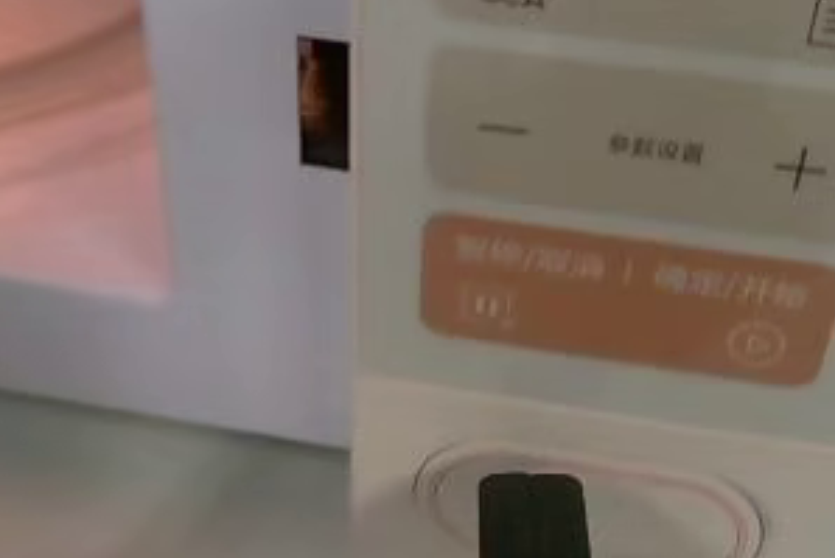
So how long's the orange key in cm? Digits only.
5.8
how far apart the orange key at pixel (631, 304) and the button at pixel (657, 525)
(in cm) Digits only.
4.7
